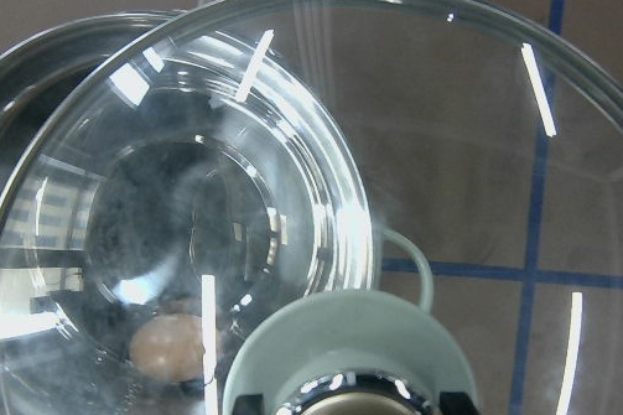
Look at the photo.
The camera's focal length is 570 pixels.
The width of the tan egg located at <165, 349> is 4cm.
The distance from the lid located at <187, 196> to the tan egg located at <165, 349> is 8cm.
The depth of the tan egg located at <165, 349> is 28cm.
